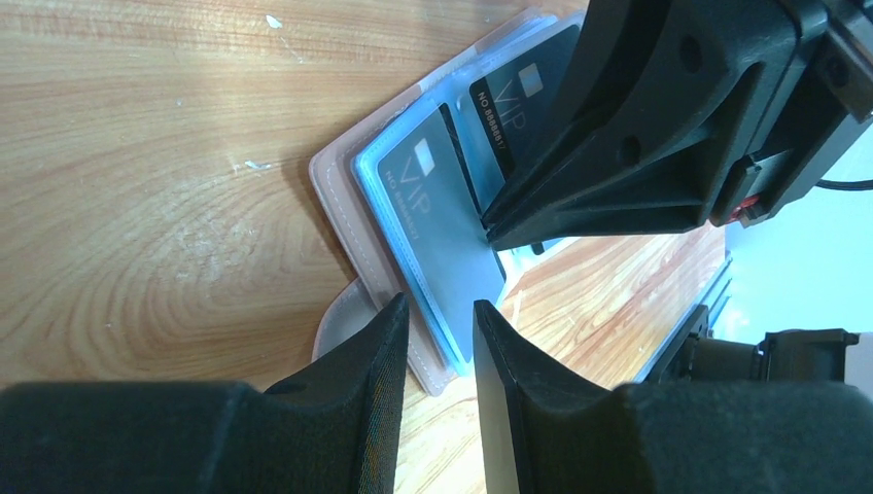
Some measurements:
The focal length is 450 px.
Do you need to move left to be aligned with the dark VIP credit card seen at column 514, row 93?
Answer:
no
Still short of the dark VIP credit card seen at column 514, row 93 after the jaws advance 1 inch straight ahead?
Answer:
yes
